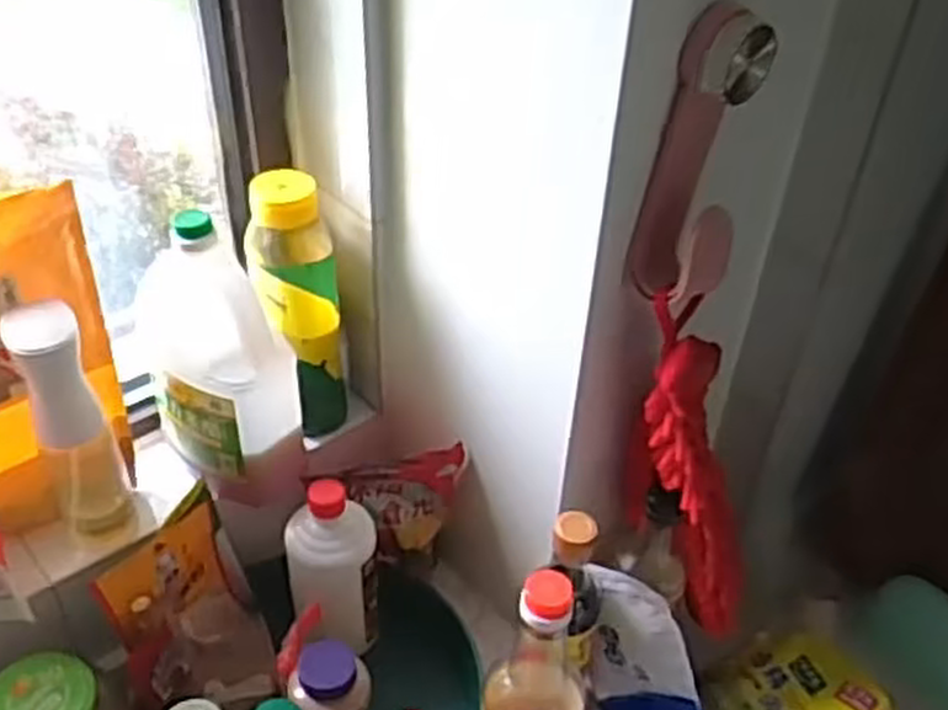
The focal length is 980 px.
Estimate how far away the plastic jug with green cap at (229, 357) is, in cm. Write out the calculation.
Endpoints: (176, 214), (261, 507)
Actual span ≈ 24.9 cm
Apparent span = √((261 − 176)² + (507 − 214)²) = 305 px
Distance = focal length × actual span / apparent span = 980 × 24.9 / 305 = 80.0 cm
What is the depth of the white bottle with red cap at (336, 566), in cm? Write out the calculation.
Endpoints: (333, 478), (332, 639)
Actual span ≈ 13.7 cm
Apparent span = √((333 − 332)² + (639 − 478)²) = 161 px
Distance = focal length × actual span / apparent span = 980 × 13.7 / 161 = 83.4 cm
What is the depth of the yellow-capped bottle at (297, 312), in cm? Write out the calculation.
Endpoints: (266, 170), (339, 429)
Actual span ≈ 23.4 cm
Apparent span = √((339 − 266)² + (429 − 170)²) = 269 px
Distance = focal length × actual span / apparent span = 980 × 23.4 / 269 = 85.2 cm
